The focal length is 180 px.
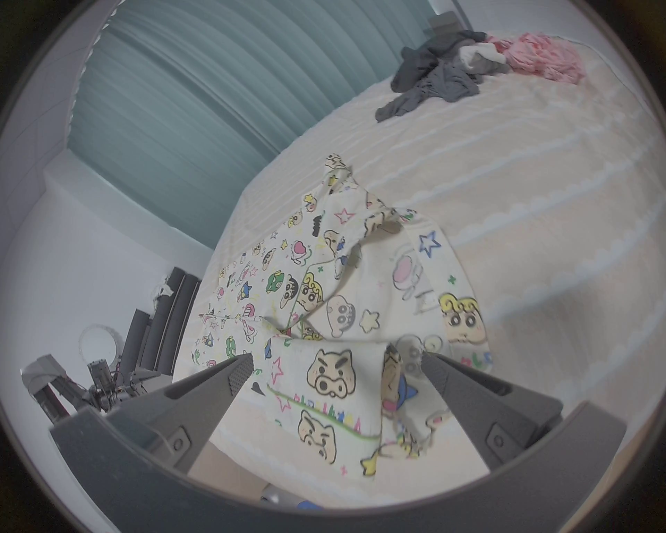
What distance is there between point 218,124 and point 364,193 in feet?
5.330

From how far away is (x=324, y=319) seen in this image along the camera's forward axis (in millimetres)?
212

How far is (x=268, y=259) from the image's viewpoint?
376 mm

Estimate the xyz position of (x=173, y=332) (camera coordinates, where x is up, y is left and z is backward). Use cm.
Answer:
(-69.5, 166.2, -142.4)

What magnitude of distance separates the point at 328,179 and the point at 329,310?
9.37 inches

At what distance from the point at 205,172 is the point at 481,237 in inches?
79.87

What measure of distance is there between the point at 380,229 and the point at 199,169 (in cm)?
194.1

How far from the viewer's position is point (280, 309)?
0.264 meters

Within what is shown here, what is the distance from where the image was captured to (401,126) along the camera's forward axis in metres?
0.323

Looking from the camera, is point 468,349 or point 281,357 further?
point 281,357

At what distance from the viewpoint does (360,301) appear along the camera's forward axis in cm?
18.2

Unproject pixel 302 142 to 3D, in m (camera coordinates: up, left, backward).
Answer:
(0.682, 0.166, -0.857)

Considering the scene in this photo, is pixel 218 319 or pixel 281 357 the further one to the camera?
pixel 218 319

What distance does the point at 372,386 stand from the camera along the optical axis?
0.107 metres

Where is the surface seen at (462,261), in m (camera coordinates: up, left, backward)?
(0.005, -0.120, -0.143)

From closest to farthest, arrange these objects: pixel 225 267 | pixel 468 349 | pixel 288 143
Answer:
pixel 468 349 → pixel 225 267 → pixel 288 143

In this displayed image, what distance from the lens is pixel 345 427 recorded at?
10.0 cm

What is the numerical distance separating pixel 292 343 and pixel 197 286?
2313mm

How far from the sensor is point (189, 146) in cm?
112.5

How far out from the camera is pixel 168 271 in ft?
5.365

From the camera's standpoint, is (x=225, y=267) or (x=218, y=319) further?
(x=225, y=267)

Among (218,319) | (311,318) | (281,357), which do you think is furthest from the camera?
(218,319)

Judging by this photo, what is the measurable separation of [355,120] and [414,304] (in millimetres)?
668
